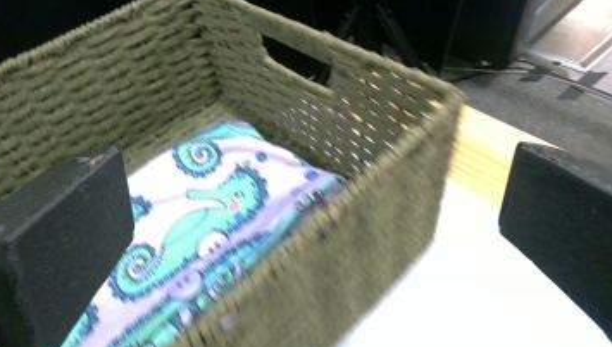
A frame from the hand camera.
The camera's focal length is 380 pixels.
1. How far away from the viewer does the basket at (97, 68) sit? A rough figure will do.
~288 millimetres
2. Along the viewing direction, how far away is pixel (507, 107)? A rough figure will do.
~1308 millimetres
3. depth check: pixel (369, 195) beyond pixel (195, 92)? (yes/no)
No
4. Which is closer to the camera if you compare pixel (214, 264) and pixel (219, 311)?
Pixel (219, 311)
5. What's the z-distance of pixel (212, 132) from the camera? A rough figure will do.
~303 millimetres
